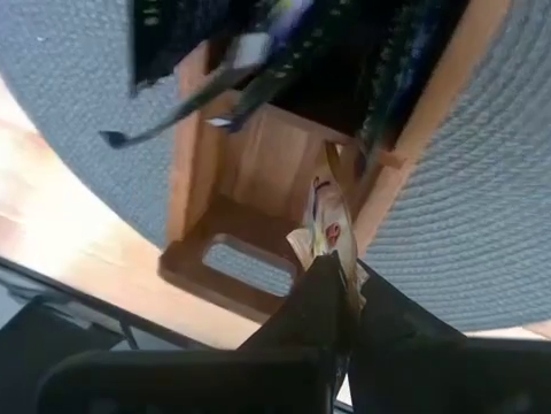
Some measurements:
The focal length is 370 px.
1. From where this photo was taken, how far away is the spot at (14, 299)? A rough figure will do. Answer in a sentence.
Its depth is about 2.22 m.
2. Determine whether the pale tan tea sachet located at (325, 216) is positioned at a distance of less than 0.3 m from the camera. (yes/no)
yes
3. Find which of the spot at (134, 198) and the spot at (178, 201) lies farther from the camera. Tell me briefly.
the spot at (134, 198)
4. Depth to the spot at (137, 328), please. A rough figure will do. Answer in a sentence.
Its depth is about 0.33 m.
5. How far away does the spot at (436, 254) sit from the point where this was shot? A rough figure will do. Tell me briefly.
Estimated at 0.18 m.
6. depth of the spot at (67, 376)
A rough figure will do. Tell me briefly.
Looks like 0.04 m.
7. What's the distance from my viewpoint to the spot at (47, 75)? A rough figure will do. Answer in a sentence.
It's roughly 0.20 m from the lens.
